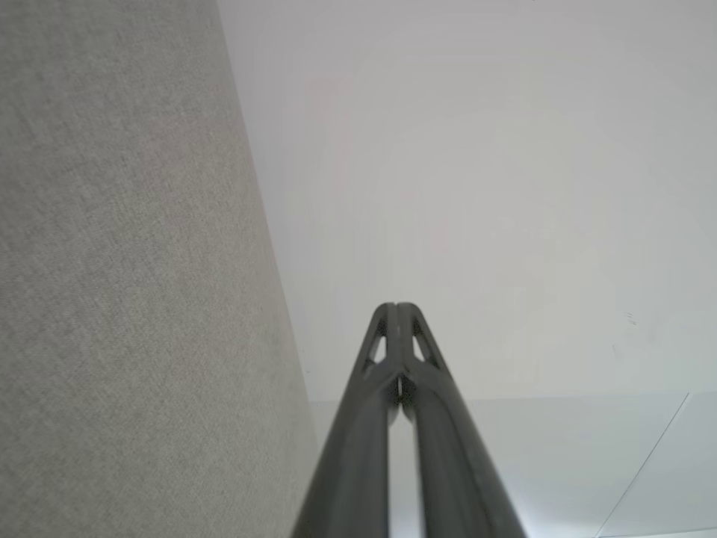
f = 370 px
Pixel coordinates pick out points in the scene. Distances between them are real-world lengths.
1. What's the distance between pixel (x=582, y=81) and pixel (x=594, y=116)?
49 millimeters.
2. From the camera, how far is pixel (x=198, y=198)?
275 millimeters.
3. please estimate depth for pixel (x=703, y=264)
522 millimeters.
